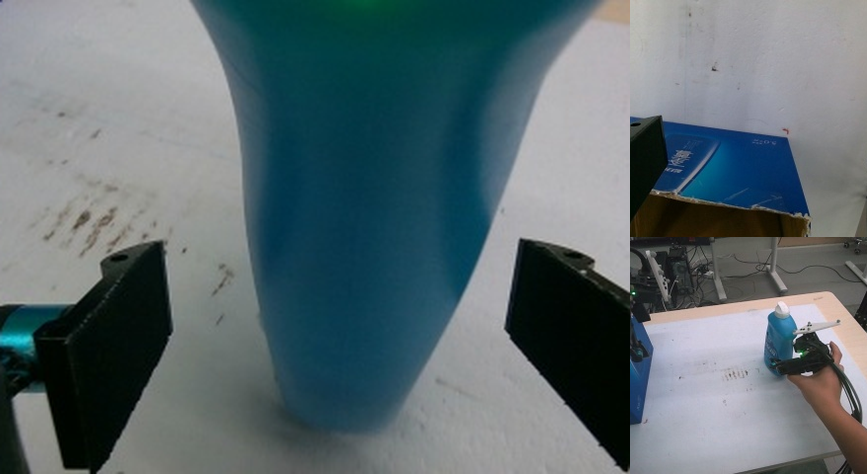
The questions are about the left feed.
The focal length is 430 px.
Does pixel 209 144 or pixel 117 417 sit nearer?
pixel 117 417

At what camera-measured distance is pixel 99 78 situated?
260mm

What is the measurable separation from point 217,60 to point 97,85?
2.97 inches

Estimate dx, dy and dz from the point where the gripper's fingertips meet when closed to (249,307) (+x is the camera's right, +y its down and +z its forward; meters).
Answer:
(-0.029, 0.021, 0.057)

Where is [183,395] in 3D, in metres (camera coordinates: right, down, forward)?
(-0.047, 0.057, 0.150)

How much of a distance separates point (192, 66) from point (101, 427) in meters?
0.243

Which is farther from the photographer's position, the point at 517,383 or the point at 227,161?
the point at 227,161

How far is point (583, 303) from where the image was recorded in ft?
0.264

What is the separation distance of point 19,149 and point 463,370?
0.246 m

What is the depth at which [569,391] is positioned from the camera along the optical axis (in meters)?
0.084

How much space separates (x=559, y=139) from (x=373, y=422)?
0.565 ft

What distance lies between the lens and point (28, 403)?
149 millimetres

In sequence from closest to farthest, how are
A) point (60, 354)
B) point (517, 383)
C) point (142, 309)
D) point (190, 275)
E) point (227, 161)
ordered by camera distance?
point (60, 354) → point (142, 309) → point (517, 383) → point (190, 275) → point (227, 161)

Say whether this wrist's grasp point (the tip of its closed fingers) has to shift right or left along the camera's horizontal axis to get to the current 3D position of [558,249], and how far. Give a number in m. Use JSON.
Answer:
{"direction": "right", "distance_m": 0.048}

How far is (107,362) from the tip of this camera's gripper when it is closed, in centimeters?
5.8

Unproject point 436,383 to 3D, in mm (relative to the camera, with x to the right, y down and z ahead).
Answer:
(42, 52, 152)

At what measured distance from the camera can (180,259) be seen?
183mm

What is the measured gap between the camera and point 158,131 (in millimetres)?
231

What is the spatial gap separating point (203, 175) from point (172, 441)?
0.122 m

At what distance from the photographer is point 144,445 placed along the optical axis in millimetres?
141

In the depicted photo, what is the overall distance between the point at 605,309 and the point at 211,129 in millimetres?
201

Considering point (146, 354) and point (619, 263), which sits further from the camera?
point (619, 263)

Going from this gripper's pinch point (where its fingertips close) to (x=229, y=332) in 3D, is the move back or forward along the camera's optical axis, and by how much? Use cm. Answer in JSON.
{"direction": "forward", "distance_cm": 5.1}

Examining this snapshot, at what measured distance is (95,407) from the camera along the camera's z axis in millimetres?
67

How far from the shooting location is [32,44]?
0.284 metres

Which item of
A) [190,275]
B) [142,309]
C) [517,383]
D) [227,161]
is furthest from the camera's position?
[227,161]

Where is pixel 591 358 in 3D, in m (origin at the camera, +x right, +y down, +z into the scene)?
(0.049, 0.022, 0.078)
